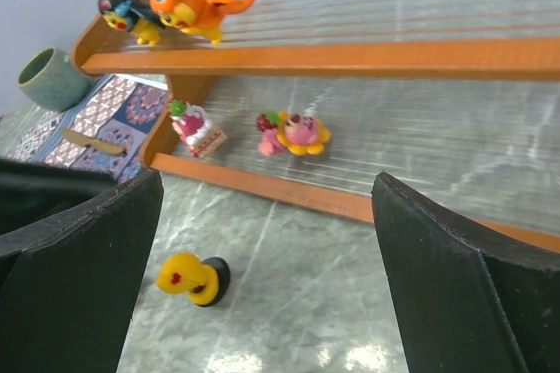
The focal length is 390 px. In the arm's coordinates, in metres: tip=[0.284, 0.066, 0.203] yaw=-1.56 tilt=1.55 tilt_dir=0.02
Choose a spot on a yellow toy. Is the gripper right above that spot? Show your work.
Yellow toy: at (202, 279)
Where the gripper would land: (399, 308)
Gap right in the image ≈ -0.159 m
Gap up in the image ≈ 0.035 m
Image right, in the arm's axes = (cos(yaw), sin(yaw)) = (cos(-1.56), sin(-1.56)) = (0.011, -1.000)
Image up, in the arm's axes = (-sin(yaw), cos(yaw)) = (1.000, 0.011)
Move = gap right * image right + gap up * image up = -0.159 * (0.011, -1.000) + 0.035 * (1.000, 0.011) = (0.033, 0.159) m
Goal = tip + move = (0.284, 0.066) + (0.033, 0.159) = (0.317, 0.225) m
Length of the move = sqrt(0.033^2 + 0.159^2) = 0.162 m
Lined up (within 0.02 m)? 0.162 >= 0.02, so no
